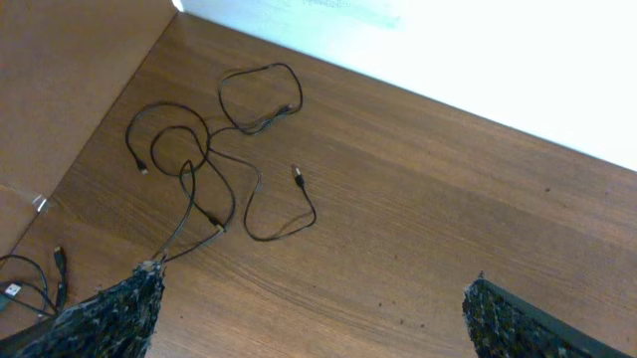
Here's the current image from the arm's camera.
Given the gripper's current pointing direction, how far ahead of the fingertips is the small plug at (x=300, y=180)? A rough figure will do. Close to 406 mm.
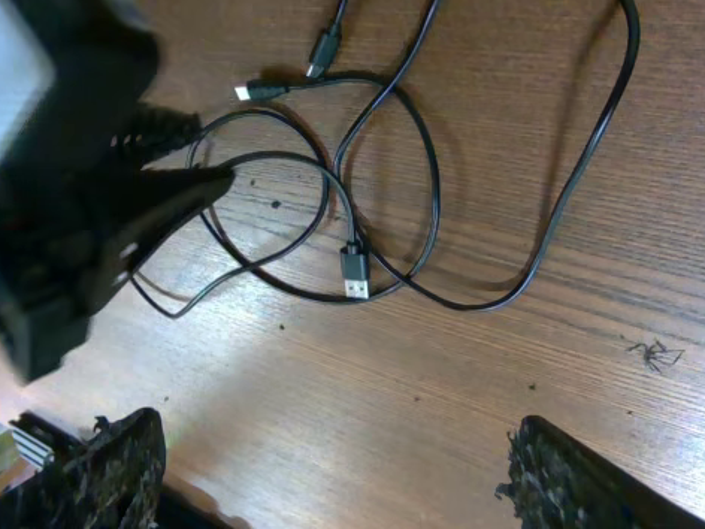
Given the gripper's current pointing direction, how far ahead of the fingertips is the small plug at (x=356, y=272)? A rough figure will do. Close to 164 mm.
